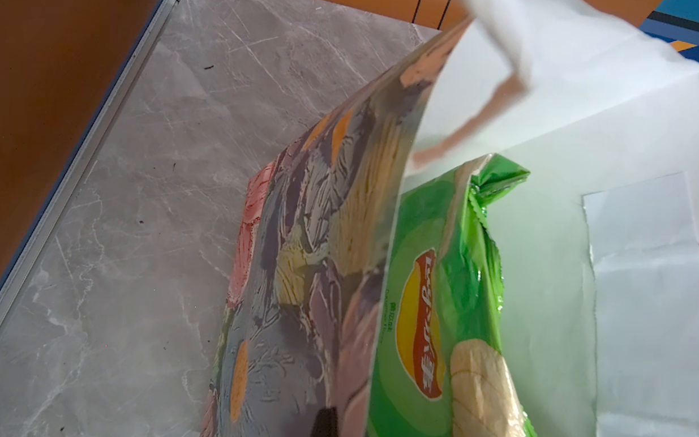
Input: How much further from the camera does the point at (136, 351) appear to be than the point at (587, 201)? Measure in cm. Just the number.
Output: 10.8
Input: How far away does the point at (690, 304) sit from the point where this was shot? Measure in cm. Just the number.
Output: 18.9
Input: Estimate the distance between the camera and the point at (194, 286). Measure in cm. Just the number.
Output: 34.9
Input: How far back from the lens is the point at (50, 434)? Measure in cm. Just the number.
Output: 29.3
